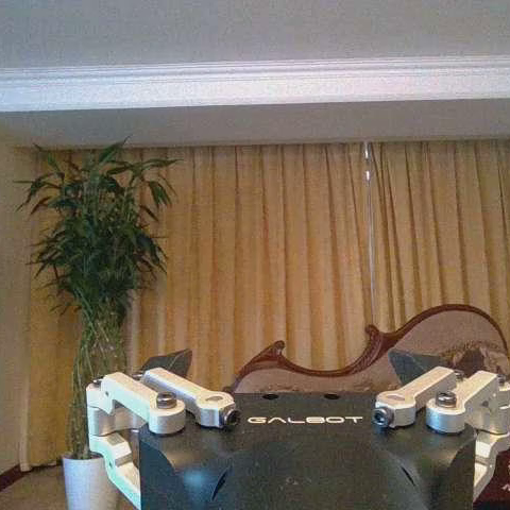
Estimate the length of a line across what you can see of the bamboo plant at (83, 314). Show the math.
Real size: about 165.5 cm
Opposite edges: (70, 454), (100, 151)
Size in pixels = sqrt((100 - 70)^2 + (454 - 151)^2) = 304 px
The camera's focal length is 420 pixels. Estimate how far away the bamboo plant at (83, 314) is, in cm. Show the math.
Distance from the camera = focal length * real size / size in pixels = 420 * 165.5 / 304 = 228.7 cm
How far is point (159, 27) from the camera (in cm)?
210.9
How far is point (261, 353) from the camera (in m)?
2.495
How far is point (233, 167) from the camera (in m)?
3.207
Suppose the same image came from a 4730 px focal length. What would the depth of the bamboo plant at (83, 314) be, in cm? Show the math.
Distance from the camera = focal length * real size / size in pixels = 4730 * 165.5 / 304 = 2575.0 cm
